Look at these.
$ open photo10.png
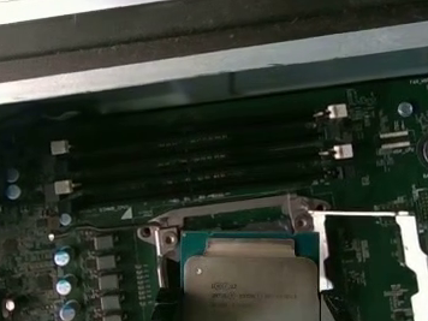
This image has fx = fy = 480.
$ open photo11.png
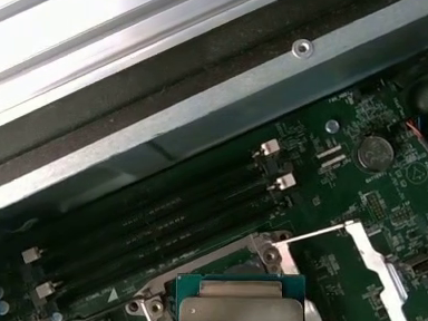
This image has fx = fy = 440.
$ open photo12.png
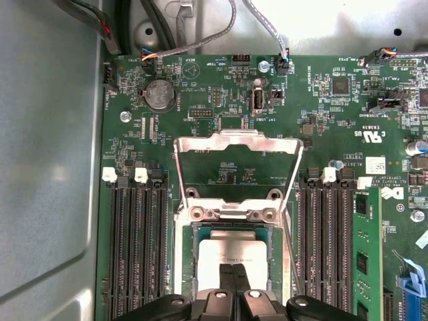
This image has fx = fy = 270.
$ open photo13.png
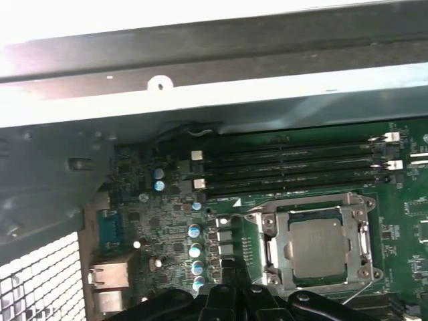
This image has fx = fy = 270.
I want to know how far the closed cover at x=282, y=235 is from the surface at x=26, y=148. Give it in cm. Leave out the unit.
16.9

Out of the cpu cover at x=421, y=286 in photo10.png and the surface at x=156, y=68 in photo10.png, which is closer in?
surface at x=156, y=68 in photo10.png

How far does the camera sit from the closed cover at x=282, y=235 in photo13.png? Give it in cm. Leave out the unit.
19.8

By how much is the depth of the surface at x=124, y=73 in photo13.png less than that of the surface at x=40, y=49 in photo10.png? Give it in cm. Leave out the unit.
5.1

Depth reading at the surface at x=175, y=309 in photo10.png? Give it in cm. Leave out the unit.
14.1

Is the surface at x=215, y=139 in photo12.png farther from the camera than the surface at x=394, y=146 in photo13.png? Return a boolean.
False

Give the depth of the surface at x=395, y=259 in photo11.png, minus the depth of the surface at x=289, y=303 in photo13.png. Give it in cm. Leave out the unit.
14.7

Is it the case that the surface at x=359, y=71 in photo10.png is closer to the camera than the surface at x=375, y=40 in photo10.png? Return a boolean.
False

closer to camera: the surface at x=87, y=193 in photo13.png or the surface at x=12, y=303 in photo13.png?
surface at x=12, y=303 in photo13.png

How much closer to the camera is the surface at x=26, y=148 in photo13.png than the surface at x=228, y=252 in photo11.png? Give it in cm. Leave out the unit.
15.6

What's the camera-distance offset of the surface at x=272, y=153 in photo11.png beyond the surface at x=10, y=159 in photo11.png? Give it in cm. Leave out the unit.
13.5

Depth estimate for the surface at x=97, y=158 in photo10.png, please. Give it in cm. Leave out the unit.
25.7

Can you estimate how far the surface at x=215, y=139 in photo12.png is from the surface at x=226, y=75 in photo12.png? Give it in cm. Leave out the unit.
7.7

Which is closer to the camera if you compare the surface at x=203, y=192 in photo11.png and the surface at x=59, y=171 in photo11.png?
surface at x=59, y=171 in photo11.png

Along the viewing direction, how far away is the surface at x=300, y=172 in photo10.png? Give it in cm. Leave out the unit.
25.2

